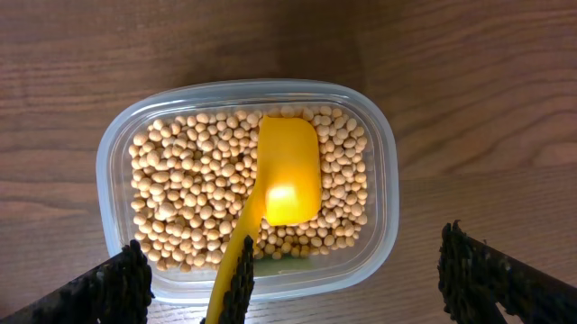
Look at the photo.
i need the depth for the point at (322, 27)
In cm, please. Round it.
Around 22 cm.
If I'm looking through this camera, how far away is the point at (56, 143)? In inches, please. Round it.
Maybe 8 in.
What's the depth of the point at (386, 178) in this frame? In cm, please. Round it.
16 cm from the camera.
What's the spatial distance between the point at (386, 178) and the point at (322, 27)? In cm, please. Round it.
Approximately 13 cm.
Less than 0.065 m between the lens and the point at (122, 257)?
No
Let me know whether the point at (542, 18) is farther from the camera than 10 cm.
Yes
